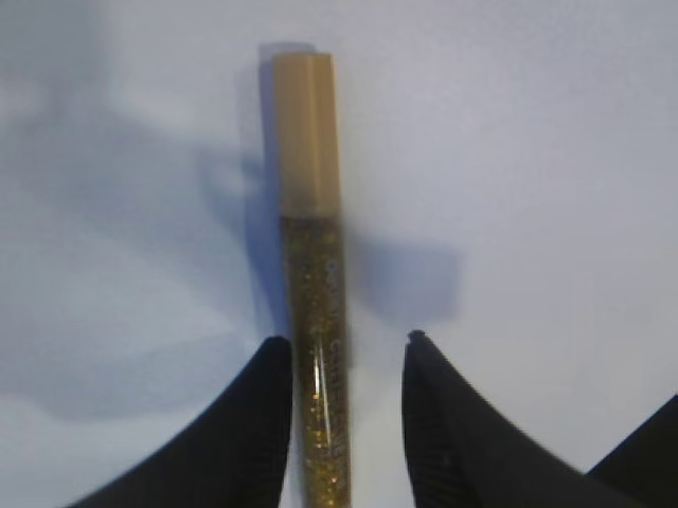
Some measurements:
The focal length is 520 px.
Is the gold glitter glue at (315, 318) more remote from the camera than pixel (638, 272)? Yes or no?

No.

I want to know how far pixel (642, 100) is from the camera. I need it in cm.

12.3

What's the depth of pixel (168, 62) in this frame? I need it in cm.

10.6

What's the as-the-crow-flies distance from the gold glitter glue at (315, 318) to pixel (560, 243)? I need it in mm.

66

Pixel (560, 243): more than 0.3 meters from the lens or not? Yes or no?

No.

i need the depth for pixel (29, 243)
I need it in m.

0.116

